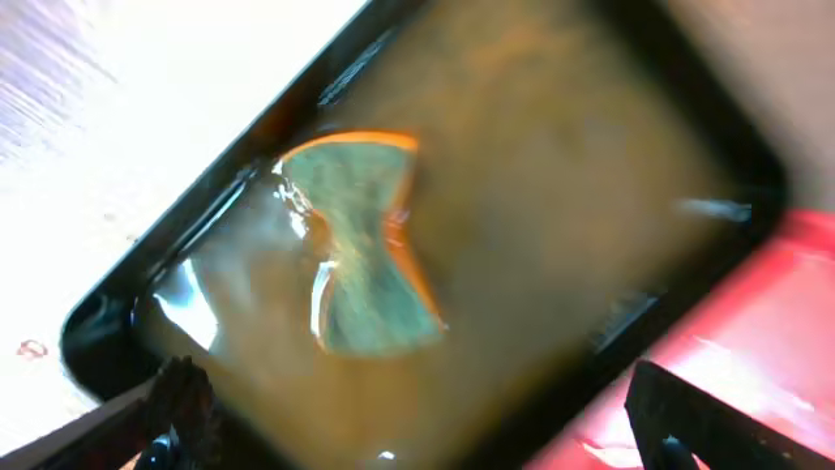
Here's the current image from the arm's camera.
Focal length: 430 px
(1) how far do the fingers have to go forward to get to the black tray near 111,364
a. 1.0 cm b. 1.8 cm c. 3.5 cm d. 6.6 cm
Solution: d.
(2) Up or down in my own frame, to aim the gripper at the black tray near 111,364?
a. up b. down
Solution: b.
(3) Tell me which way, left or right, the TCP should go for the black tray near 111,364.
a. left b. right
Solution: a.
